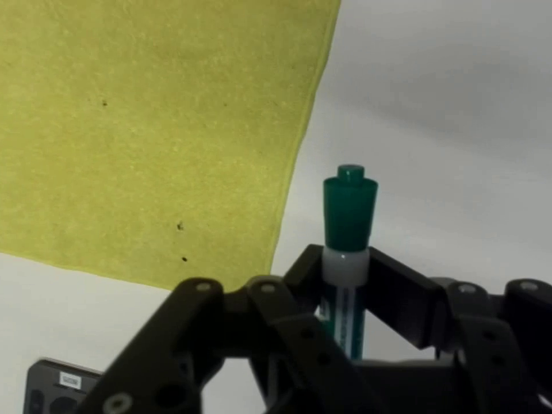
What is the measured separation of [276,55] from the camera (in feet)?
1.008

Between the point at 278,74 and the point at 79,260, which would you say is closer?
the point at 278,74

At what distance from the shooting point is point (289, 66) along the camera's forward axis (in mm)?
308

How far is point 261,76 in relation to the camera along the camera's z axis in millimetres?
311

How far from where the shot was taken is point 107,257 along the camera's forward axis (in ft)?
1.141

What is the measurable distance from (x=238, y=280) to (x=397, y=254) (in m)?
0.128

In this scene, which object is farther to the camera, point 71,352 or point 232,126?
point 71,352

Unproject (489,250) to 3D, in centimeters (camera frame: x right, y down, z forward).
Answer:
(16.2, 3.4, 32.7)

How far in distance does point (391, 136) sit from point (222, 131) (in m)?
0.127

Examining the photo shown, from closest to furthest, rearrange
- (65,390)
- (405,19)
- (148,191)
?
(405,19) < (148,191) < (65,390)

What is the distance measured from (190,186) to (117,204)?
6.3 centimetres

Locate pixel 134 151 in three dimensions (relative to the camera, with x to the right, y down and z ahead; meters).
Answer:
(-0.111, -0.044, 0.327)

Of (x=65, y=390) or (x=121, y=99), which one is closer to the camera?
(x=121, y=99)

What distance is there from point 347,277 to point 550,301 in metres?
0.059

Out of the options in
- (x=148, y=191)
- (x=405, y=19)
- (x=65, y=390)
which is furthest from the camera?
(x=65, y=390)

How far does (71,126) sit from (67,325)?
173 millimetres

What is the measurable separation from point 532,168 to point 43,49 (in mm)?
375

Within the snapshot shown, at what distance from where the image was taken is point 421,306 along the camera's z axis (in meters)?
0.131

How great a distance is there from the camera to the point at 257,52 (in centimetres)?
30.7

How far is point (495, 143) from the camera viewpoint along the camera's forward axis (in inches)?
12.24

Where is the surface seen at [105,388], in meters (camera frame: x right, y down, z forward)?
(-0.033, 0.036, 0.082)

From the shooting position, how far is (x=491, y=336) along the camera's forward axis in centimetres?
9.5

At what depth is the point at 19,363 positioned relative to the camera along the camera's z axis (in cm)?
37.6
